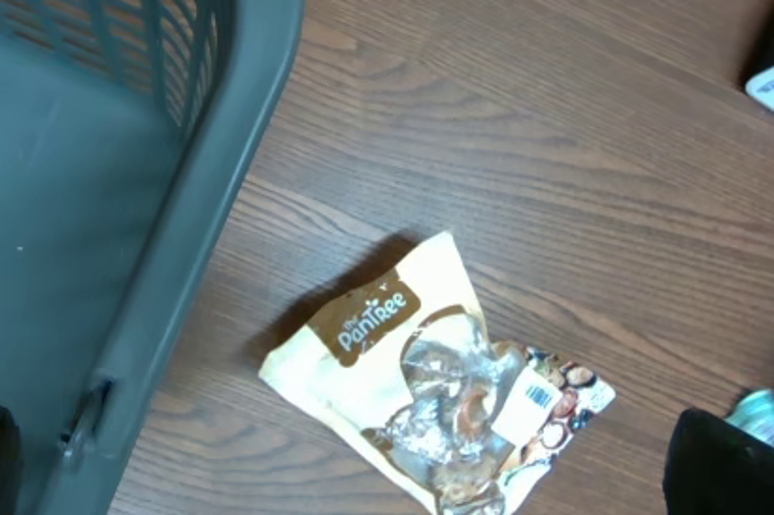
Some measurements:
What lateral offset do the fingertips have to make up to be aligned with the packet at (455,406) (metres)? right by 0.082 meters
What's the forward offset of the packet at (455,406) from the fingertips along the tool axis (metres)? 0.249 meters
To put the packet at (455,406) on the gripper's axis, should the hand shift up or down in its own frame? down
